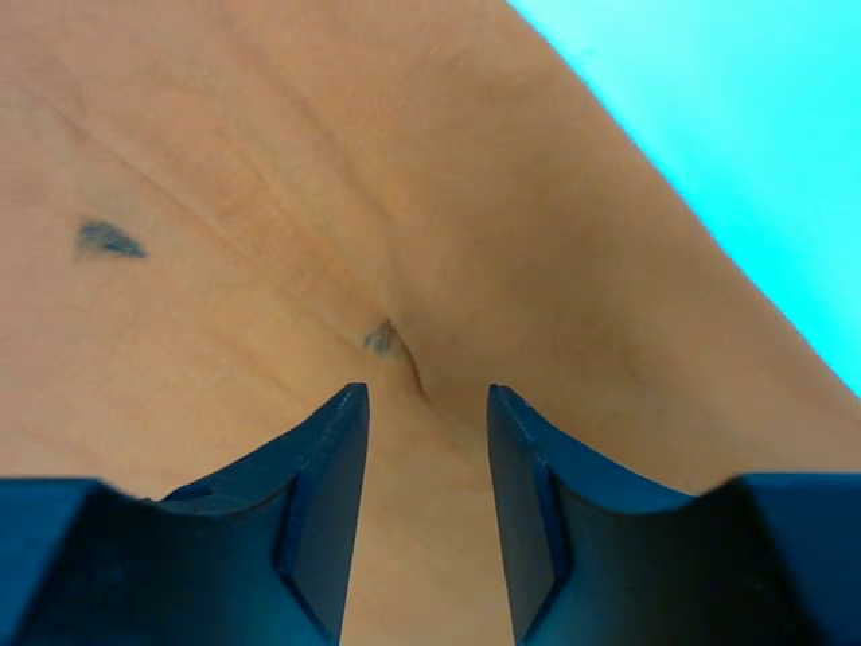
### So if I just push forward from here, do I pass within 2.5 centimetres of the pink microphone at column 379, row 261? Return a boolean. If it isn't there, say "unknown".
unknown

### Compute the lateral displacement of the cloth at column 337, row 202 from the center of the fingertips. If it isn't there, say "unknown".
left: 2.7 centimetres

